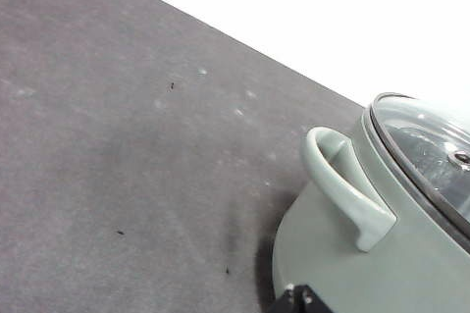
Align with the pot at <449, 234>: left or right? right
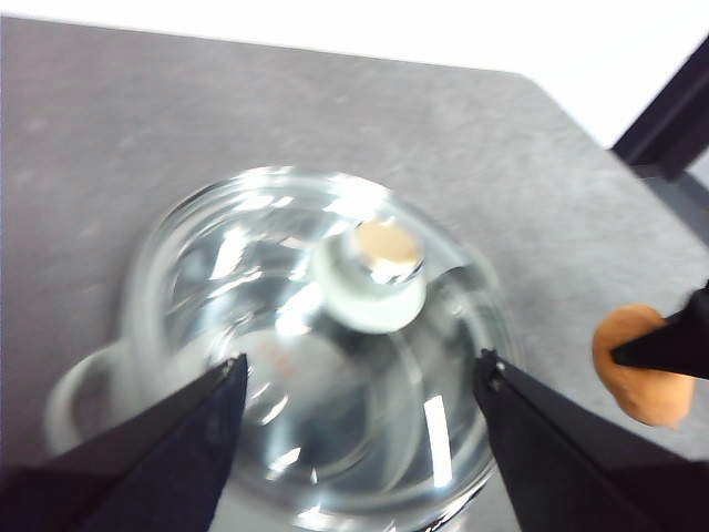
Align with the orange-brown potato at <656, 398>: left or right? right
